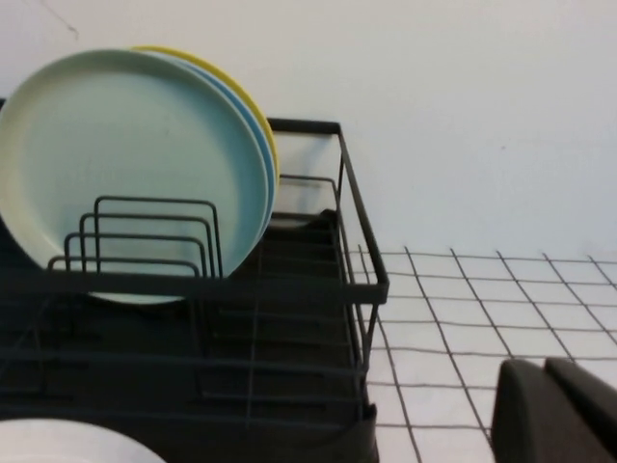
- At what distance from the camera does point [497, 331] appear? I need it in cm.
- 48.0 cm
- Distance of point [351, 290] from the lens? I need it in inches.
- 10.7 in
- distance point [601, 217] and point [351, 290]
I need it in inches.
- 15.9 in
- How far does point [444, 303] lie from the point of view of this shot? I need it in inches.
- 20.0 in
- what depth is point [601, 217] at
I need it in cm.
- 57.2 cm
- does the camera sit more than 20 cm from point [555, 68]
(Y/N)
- Y
